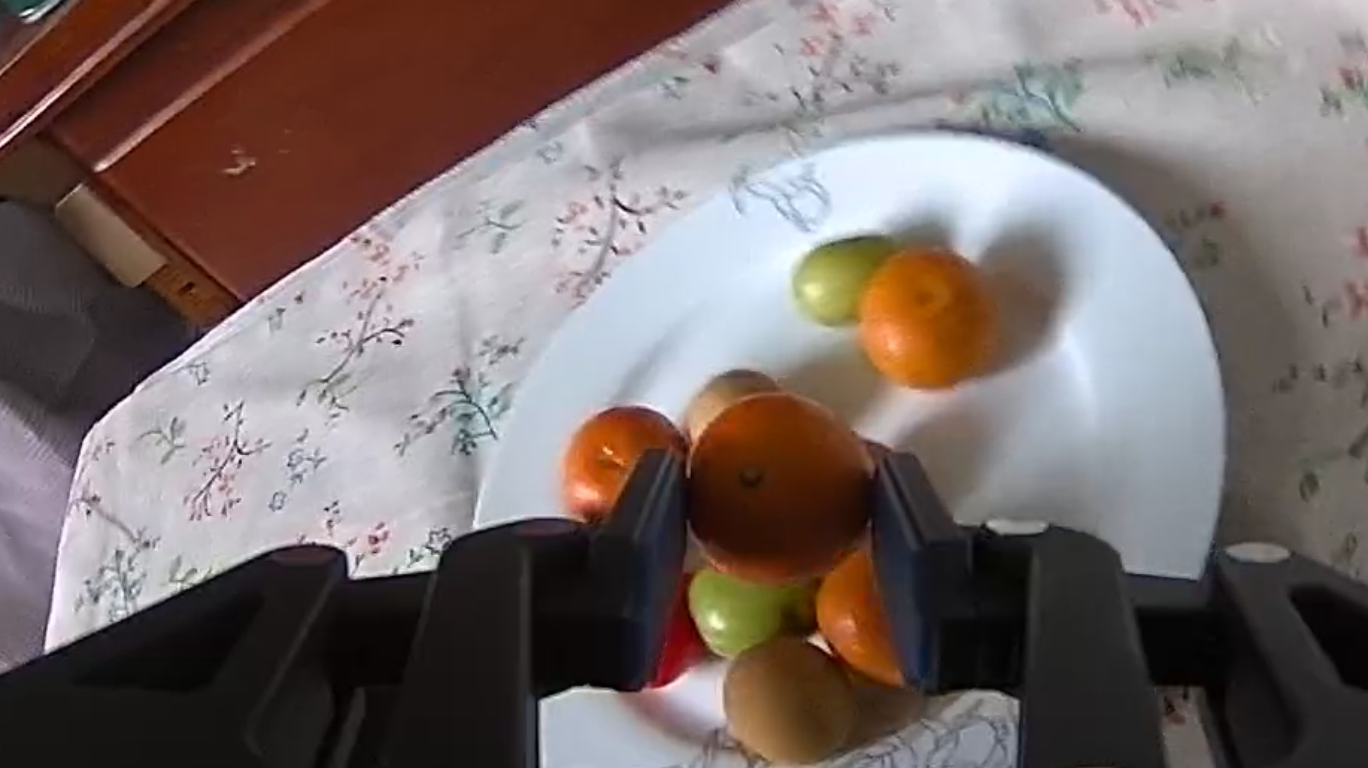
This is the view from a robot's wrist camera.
For the orange located at <931, 328>, the width is 32 mm.
Measured from the camera, the farther of the green fruit located at <831, 273> and the plate located at <1097, 422> is the green fruit.
Along the camera's viewing axis, the orange located at <931, 328> is 255 mm out.
